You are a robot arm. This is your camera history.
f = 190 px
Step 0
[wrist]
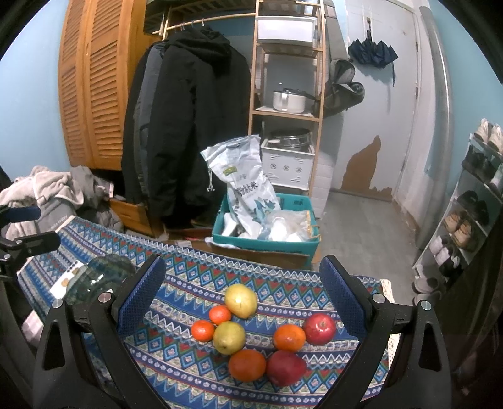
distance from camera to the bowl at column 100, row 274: 40.0 cm.
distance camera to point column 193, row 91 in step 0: 59.4 cm.
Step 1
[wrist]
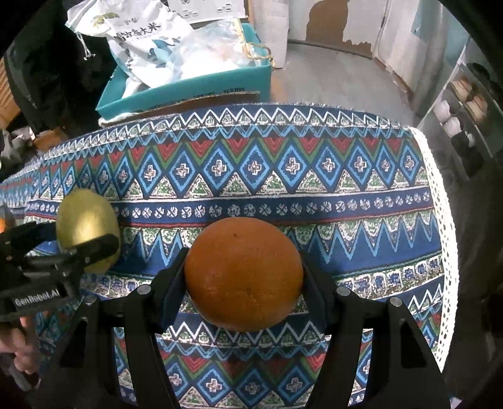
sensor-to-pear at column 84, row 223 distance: 11.5 cm.
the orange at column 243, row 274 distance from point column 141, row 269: 13.1 cm.
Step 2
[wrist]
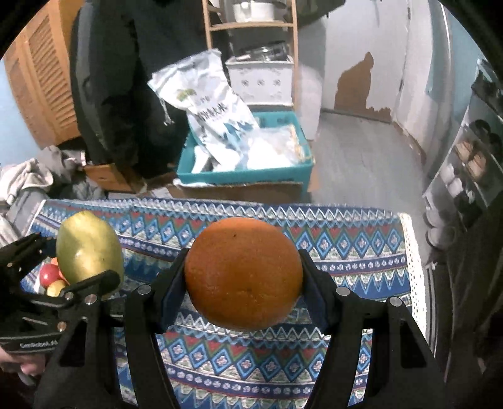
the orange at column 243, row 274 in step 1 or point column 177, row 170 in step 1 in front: The orange at column 243, row 274 in step 1.
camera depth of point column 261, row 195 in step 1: 17.5 cm.
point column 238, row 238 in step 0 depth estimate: 59.4 cm.
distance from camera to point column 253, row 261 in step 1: 7.8 cm.
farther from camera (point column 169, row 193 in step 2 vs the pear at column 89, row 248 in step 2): Point column 169, row 193 in step 2.
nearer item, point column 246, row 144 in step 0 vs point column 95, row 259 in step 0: Point column 95, row 259 in step 0.
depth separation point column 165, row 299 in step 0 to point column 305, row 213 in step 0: 19.3 cm.
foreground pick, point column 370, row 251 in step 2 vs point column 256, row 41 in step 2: Point column 370, row 251 in step 2.
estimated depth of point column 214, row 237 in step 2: 8.9 cm.
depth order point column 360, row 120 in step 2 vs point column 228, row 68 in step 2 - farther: Point column 360, row 120 in step 2.
